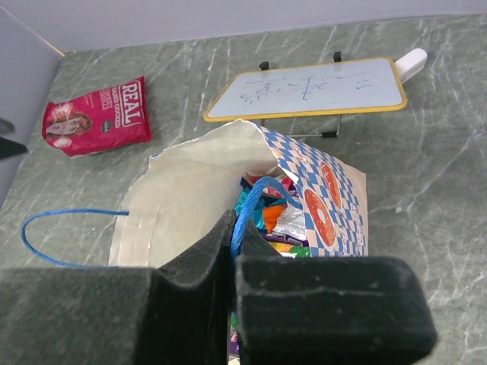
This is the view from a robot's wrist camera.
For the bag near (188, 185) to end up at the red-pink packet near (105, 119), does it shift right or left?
Left.
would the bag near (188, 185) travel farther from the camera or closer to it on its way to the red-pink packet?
Farther.
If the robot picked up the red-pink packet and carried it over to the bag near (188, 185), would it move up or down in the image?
Down.
